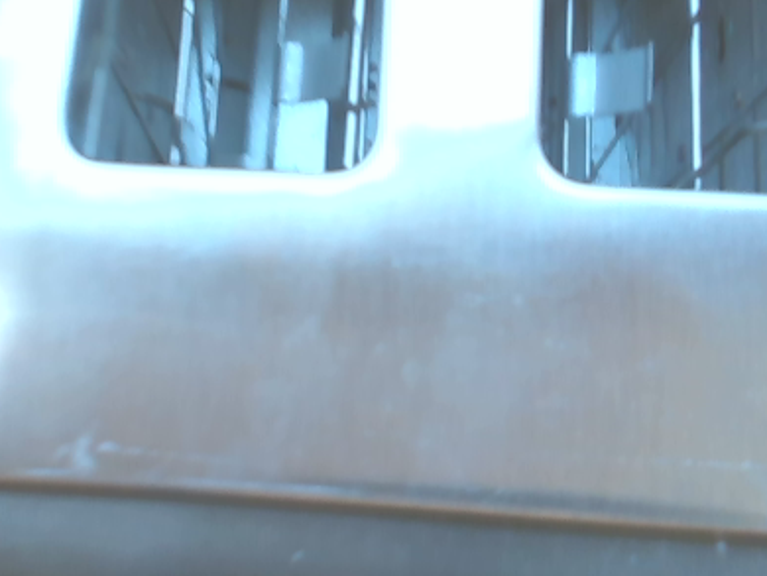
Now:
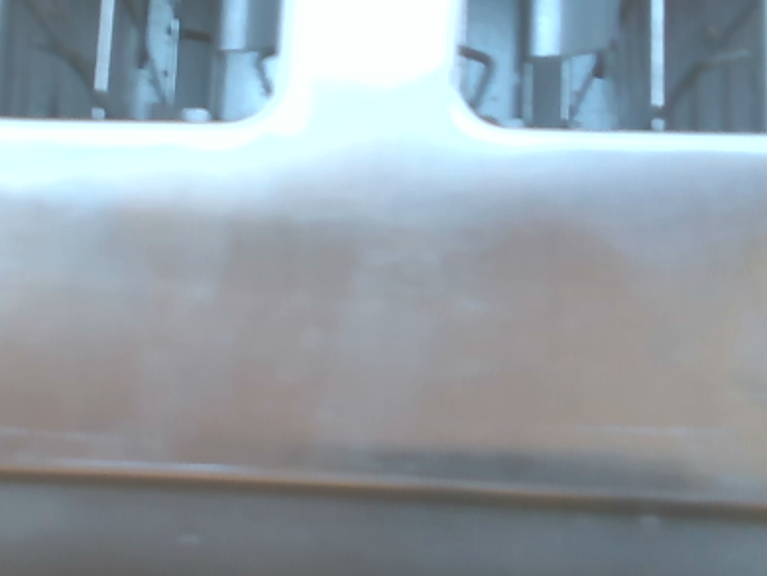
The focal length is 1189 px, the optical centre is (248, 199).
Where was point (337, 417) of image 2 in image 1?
[434, 446]
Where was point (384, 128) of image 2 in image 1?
[475, 183]
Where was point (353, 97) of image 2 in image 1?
[446, 153]
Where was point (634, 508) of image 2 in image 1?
[704, 533]
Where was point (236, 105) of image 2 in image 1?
[289, 153]
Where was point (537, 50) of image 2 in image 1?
[575, 109]
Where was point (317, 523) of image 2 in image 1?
[415, 543]
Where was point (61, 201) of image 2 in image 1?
[179, 242]
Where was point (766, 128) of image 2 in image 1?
out of view
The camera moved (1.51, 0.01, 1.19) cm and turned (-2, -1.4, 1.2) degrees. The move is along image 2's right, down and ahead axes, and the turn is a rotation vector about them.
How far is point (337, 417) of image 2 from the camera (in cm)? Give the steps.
Same point in image 1: (434, 446)
Lens distortion: small
With the camera's turn undone = (434, 446) rotated by (2, 1.4, -1.2) degrees = (467, 400)
Shift in x = 467 - 337 = 130 px
Pixels from centre = 467 - 248 = 219 px
Depth = (focal length · move right - pixels from centre · move ahead) / shift = (1189 · 1.51 - 219 · 1.19) / 130 = (1795.39 - 260.61) / 130 = 1534.78 / 130 = 11.8 cm
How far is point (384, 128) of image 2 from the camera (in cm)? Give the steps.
Same point in image 1: (475, 183)
Lens distortion: small
With the camera's turn undone = (475, 183) rotated by (2, 1.4, -1.2) degrees = (505, 136)
Shift in x = 505 - 384 = 121 px
Pixels from centre = 505 - 248 = 257 px
Depth = (focal length · move right - pixels from centre · move ahead) / shift = (1189 · 1.51 - 257 · 1.19) / 121 = (1795.39 - 305.83) / 121 = 1489.56 / 121 = 12.3 cm
